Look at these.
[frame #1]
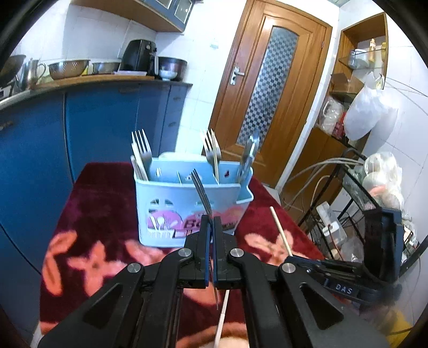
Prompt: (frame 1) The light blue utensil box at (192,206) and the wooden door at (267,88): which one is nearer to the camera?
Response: the light blue utensil box

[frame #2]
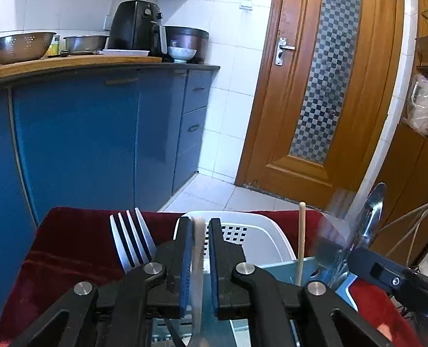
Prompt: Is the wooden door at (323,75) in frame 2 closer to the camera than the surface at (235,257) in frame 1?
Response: no

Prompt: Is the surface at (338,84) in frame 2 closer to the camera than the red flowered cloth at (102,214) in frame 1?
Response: no

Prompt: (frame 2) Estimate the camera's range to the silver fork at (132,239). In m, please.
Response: 0.13 m

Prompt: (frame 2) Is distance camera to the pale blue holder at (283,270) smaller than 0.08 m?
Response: no

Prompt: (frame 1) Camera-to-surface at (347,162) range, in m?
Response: 0.42 m

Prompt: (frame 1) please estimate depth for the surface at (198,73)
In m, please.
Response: 1.33 m

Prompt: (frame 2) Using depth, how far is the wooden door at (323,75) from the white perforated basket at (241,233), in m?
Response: 1.29 m

